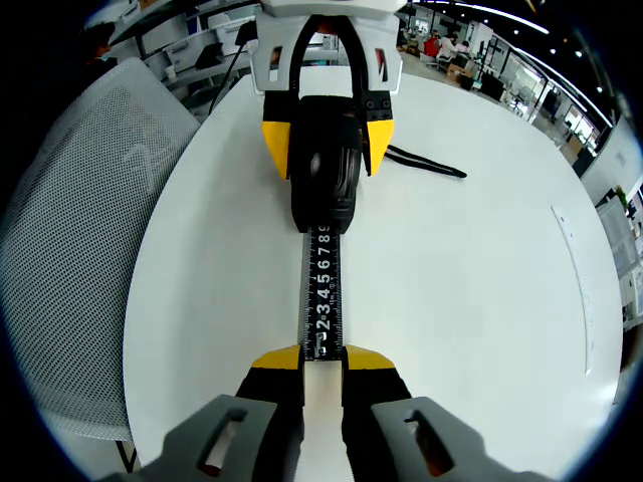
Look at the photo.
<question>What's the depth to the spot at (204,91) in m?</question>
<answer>1.077</answer>
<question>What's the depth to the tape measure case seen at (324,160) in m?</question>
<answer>0.111</answer>
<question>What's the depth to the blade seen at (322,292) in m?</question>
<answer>0.130</answer>
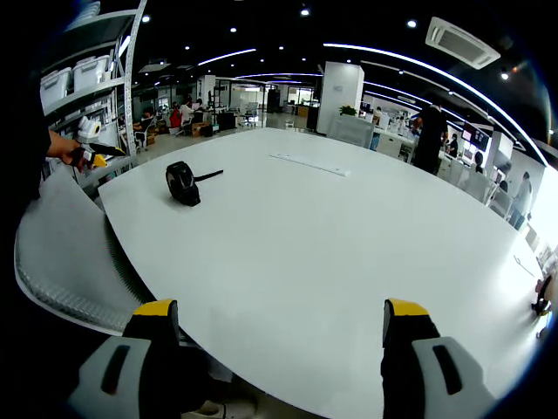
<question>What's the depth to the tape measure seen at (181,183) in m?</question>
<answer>0.344</answer>
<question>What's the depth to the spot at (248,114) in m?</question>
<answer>5.084</answer>
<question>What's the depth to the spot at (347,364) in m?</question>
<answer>0.145</answer>
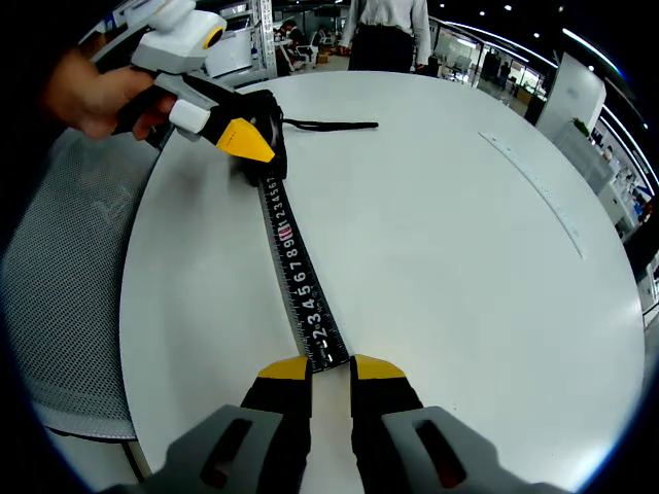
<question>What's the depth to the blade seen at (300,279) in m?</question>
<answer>0.141</answer>
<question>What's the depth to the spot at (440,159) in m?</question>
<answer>0.232</answer>
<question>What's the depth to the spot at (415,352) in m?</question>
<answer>0.125</answer>
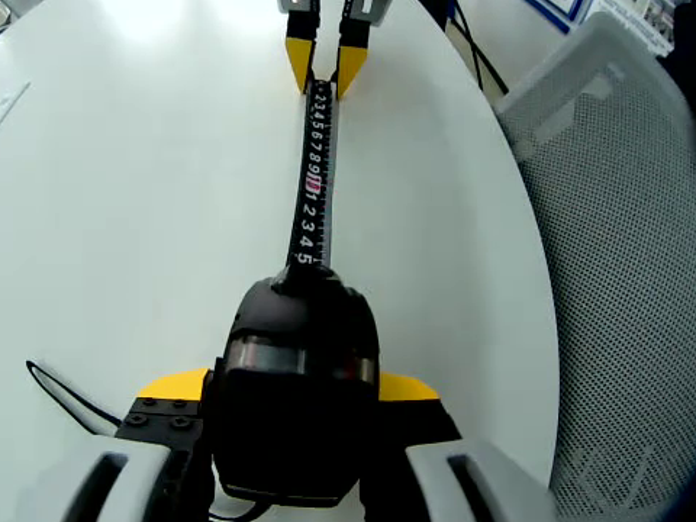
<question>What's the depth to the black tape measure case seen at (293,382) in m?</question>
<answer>0.065</answer>
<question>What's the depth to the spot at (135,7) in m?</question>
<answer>0.265</answer>
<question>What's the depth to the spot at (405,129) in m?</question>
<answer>0.223</answer>
